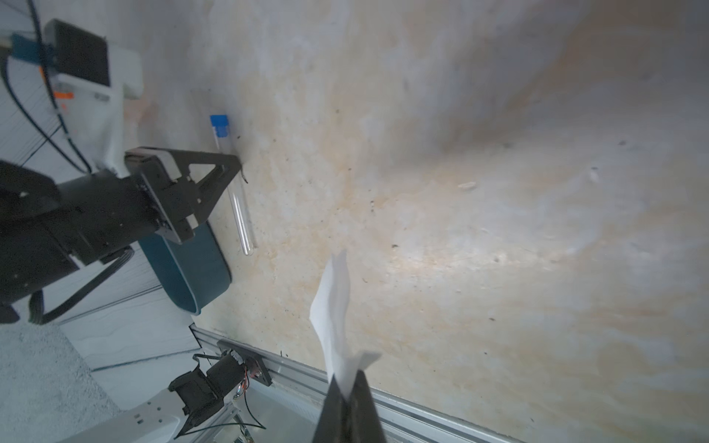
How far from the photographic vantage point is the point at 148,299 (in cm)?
64.9

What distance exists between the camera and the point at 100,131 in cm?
17.8

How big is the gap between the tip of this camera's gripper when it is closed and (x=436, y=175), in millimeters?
121

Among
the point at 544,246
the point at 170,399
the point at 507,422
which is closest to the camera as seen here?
the point at 544,246

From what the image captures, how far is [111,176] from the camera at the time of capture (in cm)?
18.1

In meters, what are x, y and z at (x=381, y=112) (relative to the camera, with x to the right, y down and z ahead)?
(0.021, -0.076, 0.164)

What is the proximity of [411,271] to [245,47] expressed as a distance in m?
0.225

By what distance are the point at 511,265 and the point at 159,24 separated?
1.315 ft

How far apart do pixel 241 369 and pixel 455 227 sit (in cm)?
51.3

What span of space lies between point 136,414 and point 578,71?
2.061 ft

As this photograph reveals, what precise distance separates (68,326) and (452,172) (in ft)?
2.696

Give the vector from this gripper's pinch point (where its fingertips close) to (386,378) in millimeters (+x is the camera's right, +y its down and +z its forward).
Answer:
(40, 96, 178)

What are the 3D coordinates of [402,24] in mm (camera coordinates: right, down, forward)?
(29, -110, 139)

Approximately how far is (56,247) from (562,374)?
13.29 inches

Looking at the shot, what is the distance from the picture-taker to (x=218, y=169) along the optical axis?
261 millimetres

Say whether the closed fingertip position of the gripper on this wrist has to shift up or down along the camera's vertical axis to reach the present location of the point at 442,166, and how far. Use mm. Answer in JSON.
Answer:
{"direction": "up", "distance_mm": 91}

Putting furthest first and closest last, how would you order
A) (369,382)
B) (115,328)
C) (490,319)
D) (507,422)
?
(115,328), (369,382), (507,422), (490,319)

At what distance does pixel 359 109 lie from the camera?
0.173 metres

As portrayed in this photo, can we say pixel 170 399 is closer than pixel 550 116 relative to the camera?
No

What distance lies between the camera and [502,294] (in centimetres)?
16.3

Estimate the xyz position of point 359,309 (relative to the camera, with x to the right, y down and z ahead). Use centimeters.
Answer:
(1.0, 7.1, 25.5)

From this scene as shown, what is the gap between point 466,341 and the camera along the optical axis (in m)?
0.194

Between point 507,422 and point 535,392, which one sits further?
point 507,422

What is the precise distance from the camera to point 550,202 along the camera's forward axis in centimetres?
13.0

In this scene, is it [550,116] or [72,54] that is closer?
[550,116]

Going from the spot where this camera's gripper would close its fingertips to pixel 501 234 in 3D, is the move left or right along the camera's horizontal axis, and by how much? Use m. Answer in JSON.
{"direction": "right", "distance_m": 0.091}

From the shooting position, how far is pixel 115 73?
0.174 m
